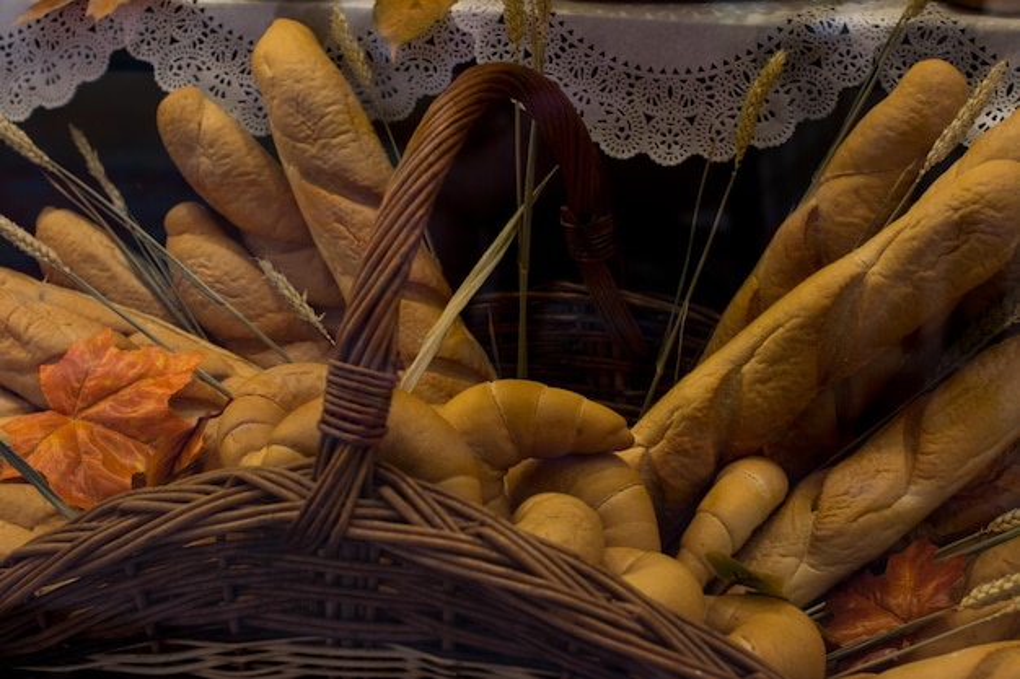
Could you tell me how long the woven wicker handle at (396, 256) is in the real world? Answer: 0.32 meters
Jaw opening for the crusty bread loaf at (351, 192)? Answer: 0.08 meters
Judging from the image, how far is the wheat stalk at (738, 157) from the woven wicker handle at (396, 256)? Answer: 0.35 meters
Tell me how wide the wheat stalk at (738, 157) is. Answer: 0.02 meters
